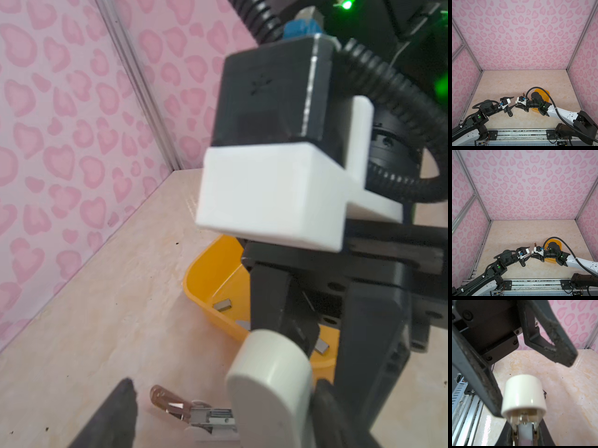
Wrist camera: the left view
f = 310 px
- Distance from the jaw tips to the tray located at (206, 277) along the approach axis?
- Roughly 31.3cm.
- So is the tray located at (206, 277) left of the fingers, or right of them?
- Confirmed: left.
